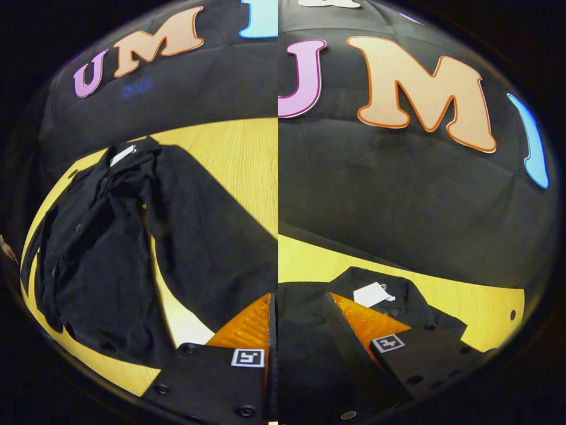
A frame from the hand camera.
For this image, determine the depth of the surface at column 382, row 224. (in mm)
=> ~422 millimetres.
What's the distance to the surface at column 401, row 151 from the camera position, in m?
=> ~0.349 metres.
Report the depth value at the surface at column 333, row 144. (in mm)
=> ~385 millimetres.
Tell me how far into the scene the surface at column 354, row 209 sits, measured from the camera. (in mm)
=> ~430 millimetres.
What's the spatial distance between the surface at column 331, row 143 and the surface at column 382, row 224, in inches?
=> ~9.5 inches.
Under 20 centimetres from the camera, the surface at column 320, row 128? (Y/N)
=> N.
